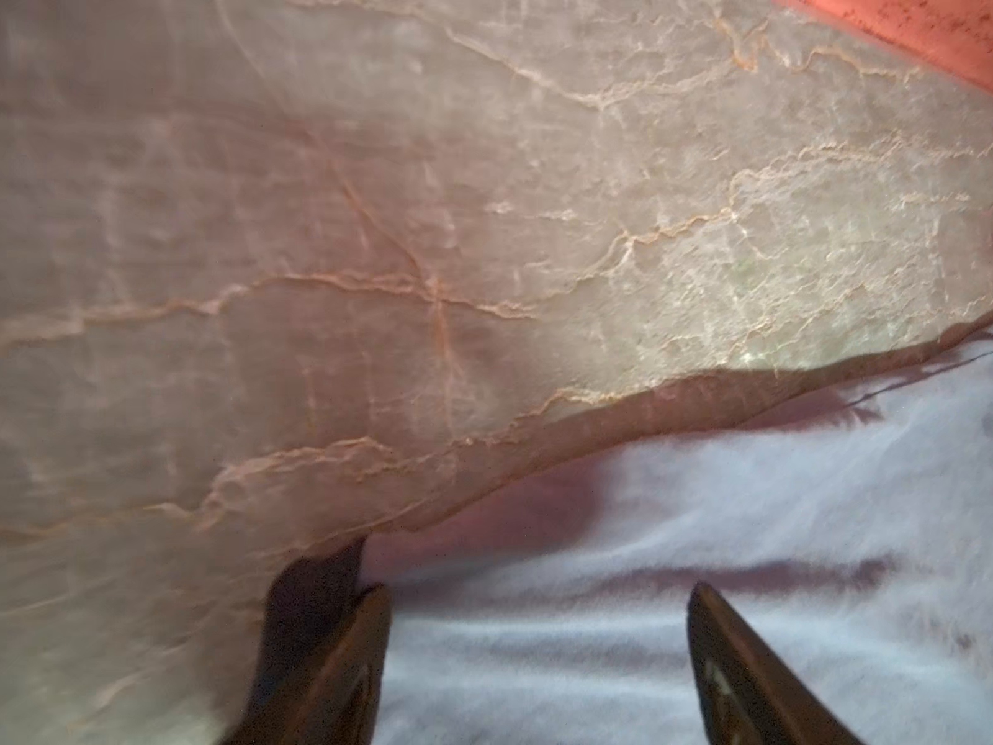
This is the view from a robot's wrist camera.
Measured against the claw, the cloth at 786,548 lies right.
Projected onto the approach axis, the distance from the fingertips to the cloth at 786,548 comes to 2 inches.
